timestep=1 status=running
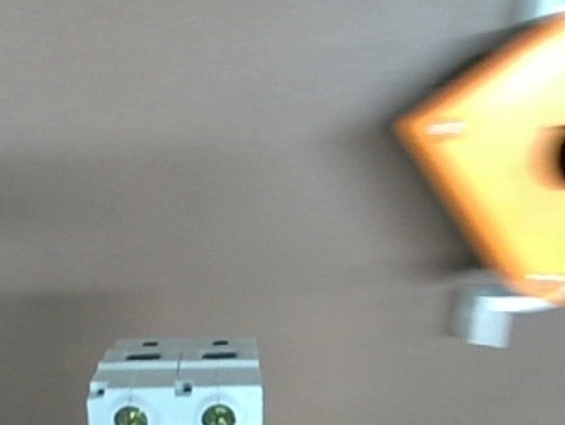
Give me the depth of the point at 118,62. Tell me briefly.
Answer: About 29.2 centimetres.
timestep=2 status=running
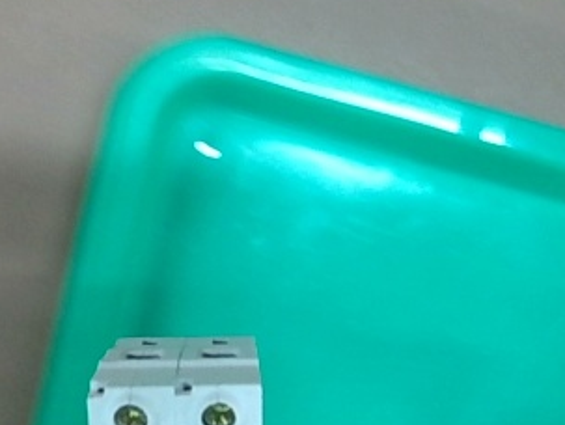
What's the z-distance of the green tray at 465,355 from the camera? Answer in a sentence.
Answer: I'd say 30.7 centimetres.
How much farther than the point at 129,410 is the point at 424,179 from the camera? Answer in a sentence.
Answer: The gap is 15.5 centimetres.
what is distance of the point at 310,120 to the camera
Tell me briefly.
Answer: Approximately 28.0 centimetres.
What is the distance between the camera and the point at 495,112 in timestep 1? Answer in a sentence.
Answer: I'd estimate 24.2 centimetres.
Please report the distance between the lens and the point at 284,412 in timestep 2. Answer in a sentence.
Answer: The camera is 29.9 centimetres from the point at 284,412 in timestep 2.
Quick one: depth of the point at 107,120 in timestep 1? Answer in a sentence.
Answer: Its depth is about 29.5 centimetres.
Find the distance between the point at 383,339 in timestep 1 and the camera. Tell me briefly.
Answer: Somewhere near 31.4 centimetres.
